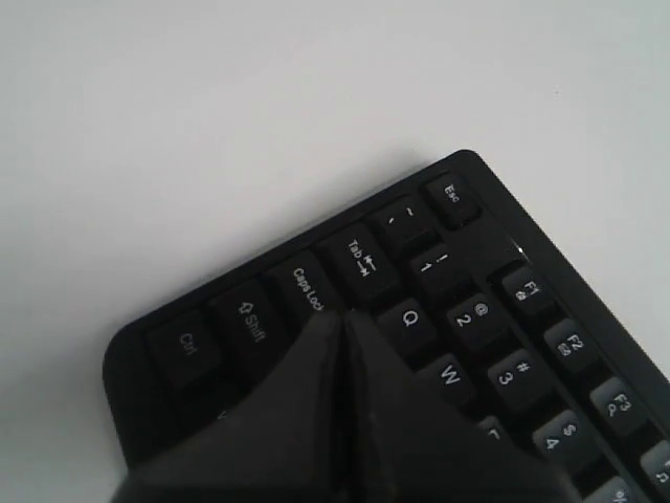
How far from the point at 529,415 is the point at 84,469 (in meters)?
0.125

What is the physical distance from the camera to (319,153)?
0.196 metres

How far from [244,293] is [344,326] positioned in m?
0.056

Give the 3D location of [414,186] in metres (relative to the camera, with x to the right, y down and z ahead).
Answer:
(0.027, -0.015, 0.172)

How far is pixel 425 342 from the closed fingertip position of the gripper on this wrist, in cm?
3.7

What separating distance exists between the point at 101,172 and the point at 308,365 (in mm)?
136

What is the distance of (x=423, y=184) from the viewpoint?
0.171 meters

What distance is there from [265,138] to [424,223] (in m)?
0.073

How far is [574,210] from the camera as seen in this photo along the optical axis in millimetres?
192

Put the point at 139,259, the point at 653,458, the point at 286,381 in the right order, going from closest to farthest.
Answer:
the point at 286,381, the point at 653,458, the point at 139,259

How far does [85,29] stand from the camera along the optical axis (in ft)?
0.711

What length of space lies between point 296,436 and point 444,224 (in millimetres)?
112

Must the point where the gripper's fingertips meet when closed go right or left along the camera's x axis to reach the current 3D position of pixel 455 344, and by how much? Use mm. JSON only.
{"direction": "right", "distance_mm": 33}

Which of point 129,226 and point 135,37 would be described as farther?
point 135,37

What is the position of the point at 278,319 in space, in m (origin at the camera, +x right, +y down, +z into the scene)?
(-0.016, 0.026, 0.151)

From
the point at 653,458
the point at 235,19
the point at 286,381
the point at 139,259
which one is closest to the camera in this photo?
the point at 286,381

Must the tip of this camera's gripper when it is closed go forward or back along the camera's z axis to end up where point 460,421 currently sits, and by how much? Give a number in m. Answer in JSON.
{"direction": "back", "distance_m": 0.050}

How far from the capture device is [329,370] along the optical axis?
87 millimetres

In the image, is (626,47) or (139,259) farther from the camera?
(626,47)

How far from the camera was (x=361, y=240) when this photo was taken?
0.530ft

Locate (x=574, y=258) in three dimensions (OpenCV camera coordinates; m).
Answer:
(0.085, 0.010, 0.184)

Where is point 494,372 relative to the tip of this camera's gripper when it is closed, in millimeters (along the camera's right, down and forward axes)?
(43, 6, 25)

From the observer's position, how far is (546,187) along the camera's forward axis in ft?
0.641

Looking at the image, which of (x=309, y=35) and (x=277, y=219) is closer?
(x=277, y=219)

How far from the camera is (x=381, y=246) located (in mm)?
162

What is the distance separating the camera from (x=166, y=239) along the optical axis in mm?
179

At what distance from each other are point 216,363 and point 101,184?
0.084 m
